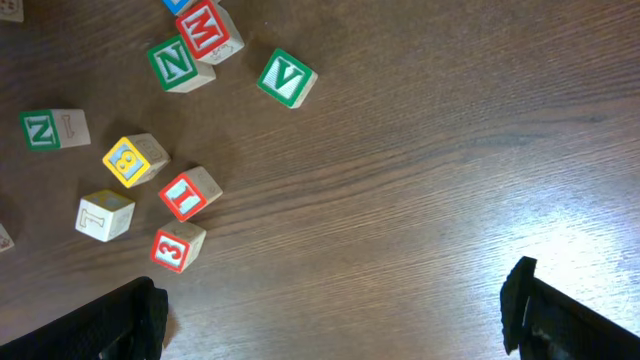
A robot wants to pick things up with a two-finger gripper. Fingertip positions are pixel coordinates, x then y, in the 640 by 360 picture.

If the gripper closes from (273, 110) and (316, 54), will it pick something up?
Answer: Yes

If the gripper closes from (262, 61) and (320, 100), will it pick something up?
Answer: Yes

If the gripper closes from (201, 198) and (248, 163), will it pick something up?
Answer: No

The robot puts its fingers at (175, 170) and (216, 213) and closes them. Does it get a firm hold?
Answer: Yes

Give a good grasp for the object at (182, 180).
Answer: [[156, 195], [242, 187]]

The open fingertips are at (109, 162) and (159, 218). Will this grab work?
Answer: No

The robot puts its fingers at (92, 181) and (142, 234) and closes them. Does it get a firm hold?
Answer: Yes

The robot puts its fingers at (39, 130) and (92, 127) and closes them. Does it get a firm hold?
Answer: Yes

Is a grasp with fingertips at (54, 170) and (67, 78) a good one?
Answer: Yes

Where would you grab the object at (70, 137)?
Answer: [[67, 160], [70, 96]]

